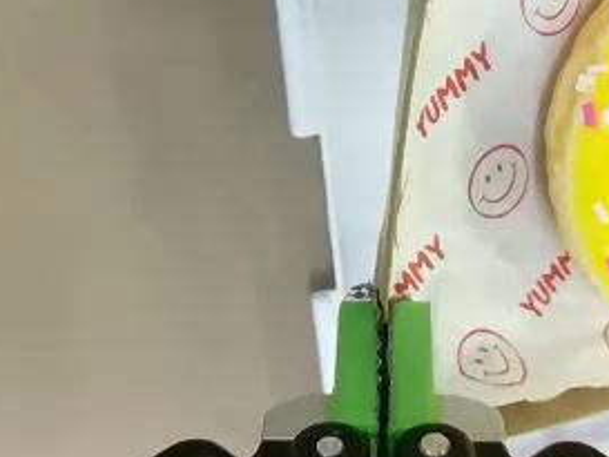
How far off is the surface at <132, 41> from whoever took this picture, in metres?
About 0.420 m.
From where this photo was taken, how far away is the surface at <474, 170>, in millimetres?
About 166 mm.
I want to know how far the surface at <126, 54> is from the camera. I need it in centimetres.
About 42.3 cm.
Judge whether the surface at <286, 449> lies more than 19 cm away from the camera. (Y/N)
N.
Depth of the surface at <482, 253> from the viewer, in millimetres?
About 173 mm.
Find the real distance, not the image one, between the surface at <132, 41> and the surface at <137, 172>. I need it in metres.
About 0.076 m.
